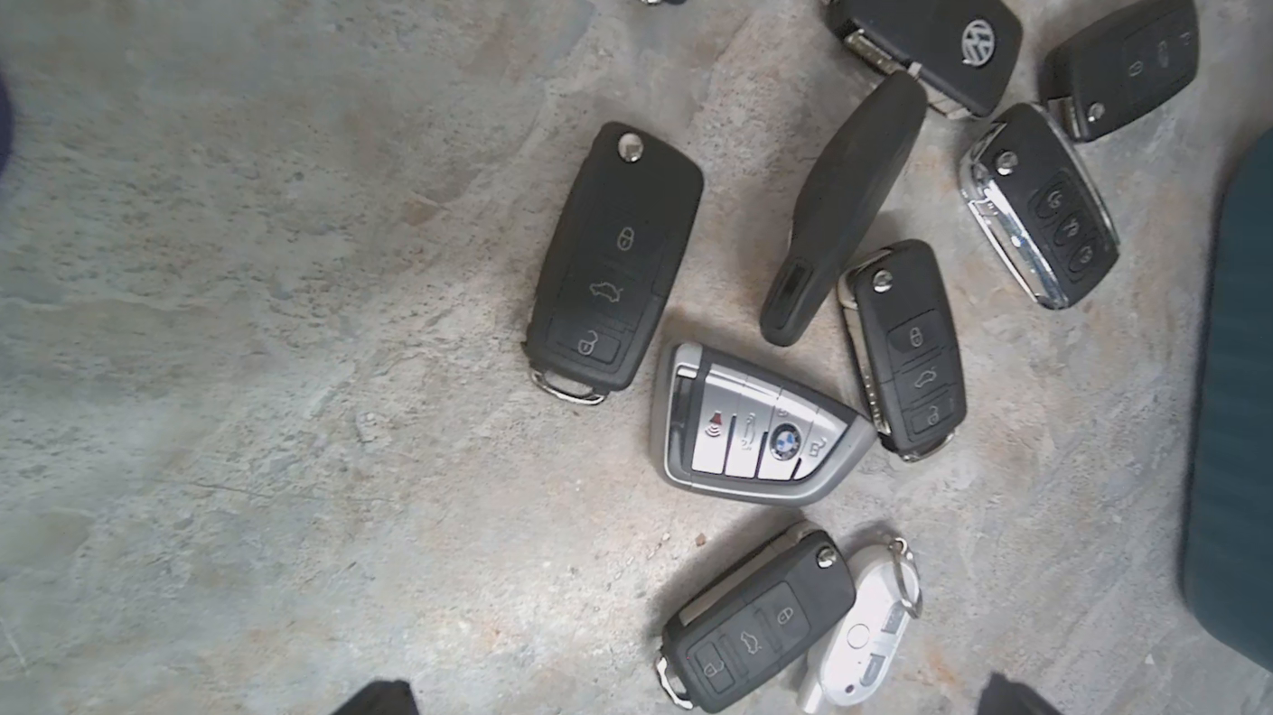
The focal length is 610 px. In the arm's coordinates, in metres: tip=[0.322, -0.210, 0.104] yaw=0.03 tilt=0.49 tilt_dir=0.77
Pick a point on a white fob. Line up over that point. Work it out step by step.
White fob: at (852, 655)
Spot straight below the gripper: (589, 496)
Gap right in the picture ≈ 0.086 m
Gap up in the picture ≈ -0.062 m
Picture right, in the arm's axes = (cos(yaw), sin(yaw)) = (cos(0.03), sin(0.03)) = (1.000, 0.030)
Picture up, in the arm's axes = (-sin(yaw), cos(yaw)) = (-0.030, 1.000)
Move = gap right · picture right + gap up · picture up = 0.086 · (1.000, 0.030) + (-0.062) · (-0.030, 1.000) = (0.088, -0.059) m
Goal = tip + move = (0.322, -0.210) + (0.088, -0.059) = (0.410, -0.269) m
Length of the move = √(0.088² + (-0.059)²) = 0.106 m
Lined up already (within 0.02 m)? 0.106 ≥ 0.02, so no
